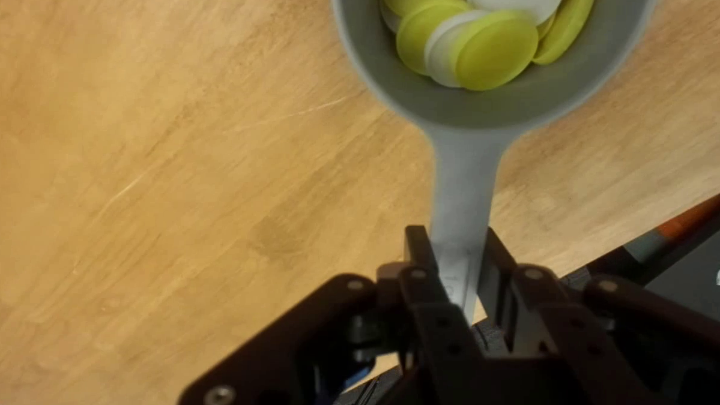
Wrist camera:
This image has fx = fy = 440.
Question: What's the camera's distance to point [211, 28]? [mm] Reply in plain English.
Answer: In camera coordinates, point [211, 28] has a depth of 225 mm.

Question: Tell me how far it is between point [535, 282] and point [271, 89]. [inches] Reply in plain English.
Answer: From point [535, 282] to point [271, 89] it is 6.7 in.

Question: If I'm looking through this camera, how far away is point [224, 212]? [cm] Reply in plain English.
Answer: Measured from the camera, point [224, 212] is 28.0 cm away.

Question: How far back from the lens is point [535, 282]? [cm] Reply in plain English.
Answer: Along the camera's viewing axis, point [535, 282] is 12.3 cm out.

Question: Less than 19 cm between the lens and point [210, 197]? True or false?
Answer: false

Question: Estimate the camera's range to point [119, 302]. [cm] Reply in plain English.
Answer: Point [119, 302] sits 33.7 cm from the camera.

